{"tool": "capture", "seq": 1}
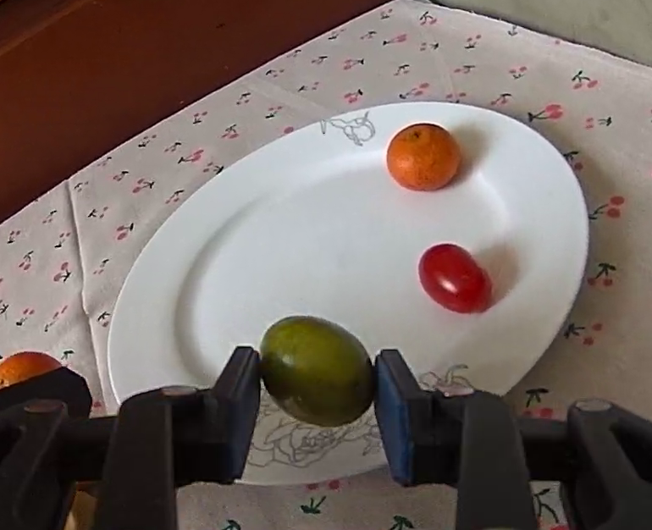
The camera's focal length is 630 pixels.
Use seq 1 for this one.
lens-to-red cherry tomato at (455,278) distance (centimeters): 21.1
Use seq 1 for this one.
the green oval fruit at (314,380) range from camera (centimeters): 13.8
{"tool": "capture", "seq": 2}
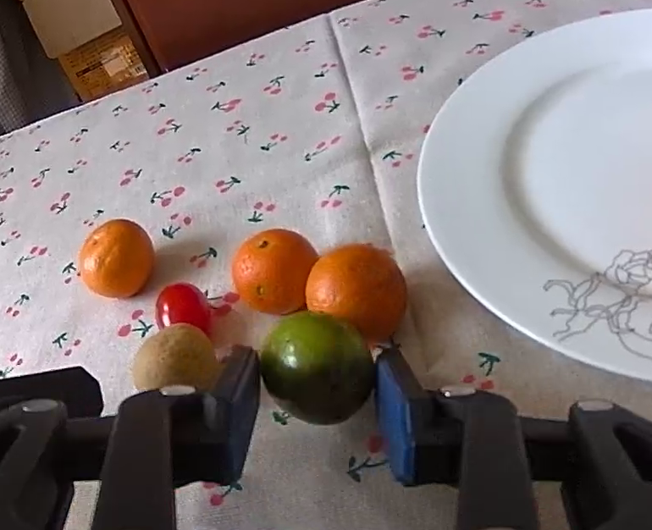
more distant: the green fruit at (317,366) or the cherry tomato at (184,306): cherry tomato
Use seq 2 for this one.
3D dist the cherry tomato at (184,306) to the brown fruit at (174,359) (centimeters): 3.2
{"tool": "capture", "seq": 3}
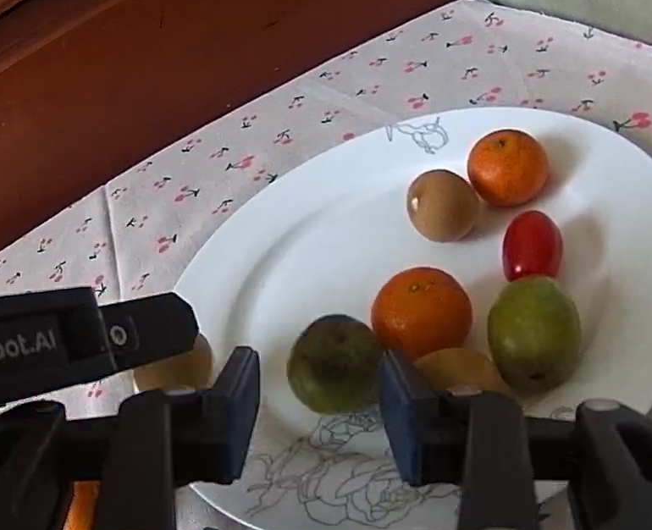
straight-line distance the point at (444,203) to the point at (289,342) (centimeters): 7.6
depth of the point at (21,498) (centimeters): 6.5
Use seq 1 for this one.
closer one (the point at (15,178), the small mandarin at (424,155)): small mandarin at (424,155)
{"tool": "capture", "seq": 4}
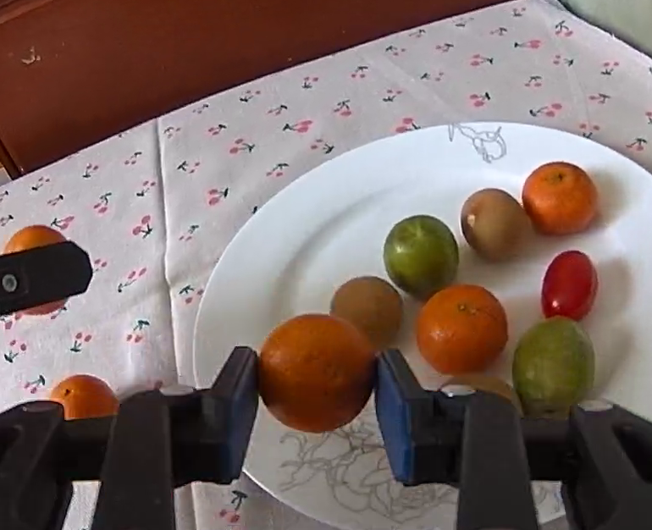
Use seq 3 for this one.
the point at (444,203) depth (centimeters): 22.3
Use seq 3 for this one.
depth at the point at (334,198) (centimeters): 28.5
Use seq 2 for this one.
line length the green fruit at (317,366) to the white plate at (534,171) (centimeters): 12.6
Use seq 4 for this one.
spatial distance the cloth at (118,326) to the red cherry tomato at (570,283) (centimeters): 20.1
